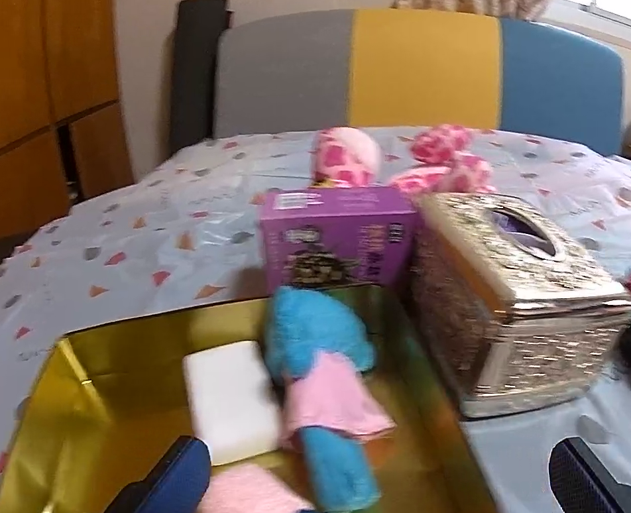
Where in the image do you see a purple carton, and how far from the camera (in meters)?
(340, 241), 0.317 meters

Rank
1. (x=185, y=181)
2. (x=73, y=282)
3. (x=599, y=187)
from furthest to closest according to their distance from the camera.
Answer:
(x=185, y=181)
(x=599, y=187)
(x=73, y=282)

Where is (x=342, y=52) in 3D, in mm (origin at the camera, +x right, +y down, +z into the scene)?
(51, -541, 975)

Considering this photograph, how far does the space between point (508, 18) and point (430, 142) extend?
0.913 meters

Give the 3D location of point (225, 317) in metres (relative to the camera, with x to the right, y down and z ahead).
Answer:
(-0.071, 0.045, 0.310)

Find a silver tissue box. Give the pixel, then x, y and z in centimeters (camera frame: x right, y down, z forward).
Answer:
(516, 307), at (11.0, 2.6, 20.4)

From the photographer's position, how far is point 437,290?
0.925ft

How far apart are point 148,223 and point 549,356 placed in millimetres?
552

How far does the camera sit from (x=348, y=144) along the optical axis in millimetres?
415

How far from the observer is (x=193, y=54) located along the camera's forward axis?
1106mm

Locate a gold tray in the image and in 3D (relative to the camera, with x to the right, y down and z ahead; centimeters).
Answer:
[71, 387], at (-21.2, 10.0, 28.9)

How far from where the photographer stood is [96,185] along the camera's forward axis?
1.254m

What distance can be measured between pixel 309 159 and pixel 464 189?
1.423 feet

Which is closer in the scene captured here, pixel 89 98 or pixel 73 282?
pixel 73 282

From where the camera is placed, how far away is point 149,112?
139.9cm

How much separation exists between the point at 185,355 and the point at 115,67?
56.26 inches

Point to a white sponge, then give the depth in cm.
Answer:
(230, 400), 25.7 cm

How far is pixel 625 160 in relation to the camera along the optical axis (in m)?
0.795

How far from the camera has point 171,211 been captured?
605 millimetres

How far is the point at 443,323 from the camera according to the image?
273mm

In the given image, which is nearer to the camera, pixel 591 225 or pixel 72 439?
pixel 72 439
